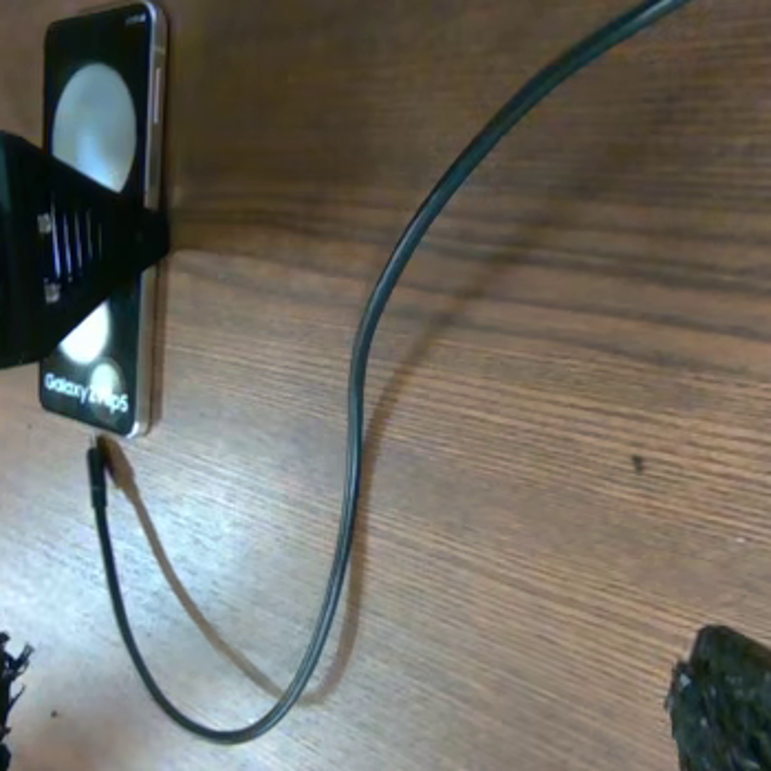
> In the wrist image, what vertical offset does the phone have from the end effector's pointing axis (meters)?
up: 0.079 meters
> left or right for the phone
left
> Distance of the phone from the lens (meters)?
0.275 meters
